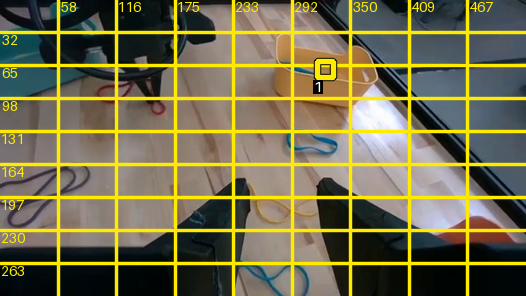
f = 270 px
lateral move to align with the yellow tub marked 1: Right 0.10 meters
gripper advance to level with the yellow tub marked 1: 0.39 meters
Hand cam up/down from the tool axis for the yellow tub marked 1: Up
